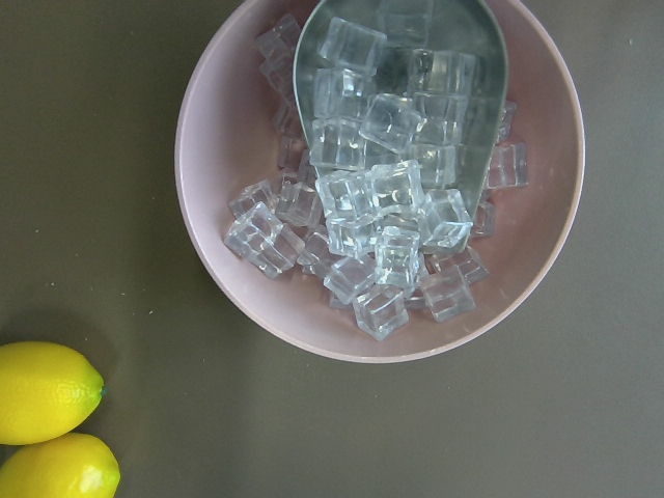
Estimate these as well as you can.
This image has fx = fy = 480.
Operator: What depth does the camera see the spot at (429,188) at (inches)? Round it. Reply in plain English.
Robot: The spot at (429,188) has a depth from the camera of 10in.
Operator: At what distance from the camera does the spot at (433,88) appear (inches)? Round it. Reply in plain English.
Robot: The spot at (433,88) lies at roughly 9in from the camera.
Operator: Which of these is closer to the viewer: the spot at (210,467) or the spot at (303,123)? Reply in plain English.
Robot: Looking at the spot at (210,467) and the spot at (303,123), what sits nearer the lens is the spot at (303,123).
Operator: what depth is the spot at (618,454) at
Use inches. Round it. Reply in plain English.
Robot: The distance between the lens and the spot at (618,454) is 15in.
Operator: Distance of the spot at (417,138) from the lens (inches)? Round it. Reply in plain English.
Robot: The camera is separated from the spot at (417,138) by 10in.
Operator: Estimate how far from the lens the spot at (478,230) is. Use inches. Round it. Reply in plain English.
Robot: The spot at (478,230) lies at roughly 12in from the camera.
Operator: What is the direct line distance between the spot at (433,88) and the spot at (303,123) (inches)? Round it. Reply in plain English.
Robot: The spot at (433,88) and the spot at (303,123) are 3in apart.
